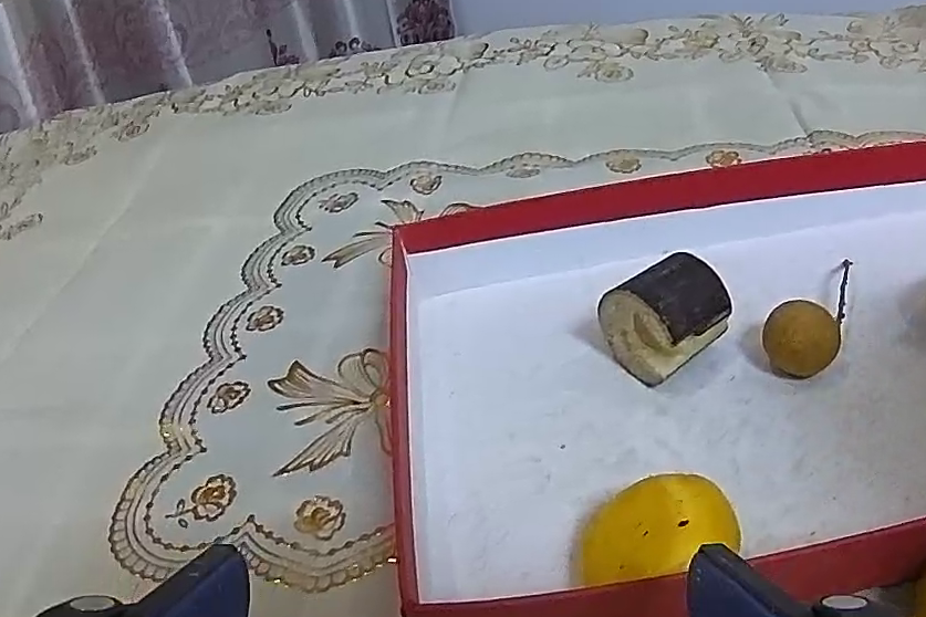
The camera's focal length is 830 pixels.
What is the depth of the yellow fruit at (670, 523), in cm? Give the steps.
Real span ~ 4.3 cm
Edges: (581, 537), (735, 513)
Span in the image = sqrt((735 - 581)**2 + (537 - 513)**2) = 156 px
Distance = focal length * real span / span in the image = 830 * 4.3 / 156 = 22.9 cm
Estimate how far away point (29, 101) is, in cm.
79.5
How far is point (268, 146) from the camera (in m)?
0.522
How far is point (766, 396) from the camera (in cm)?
27.3
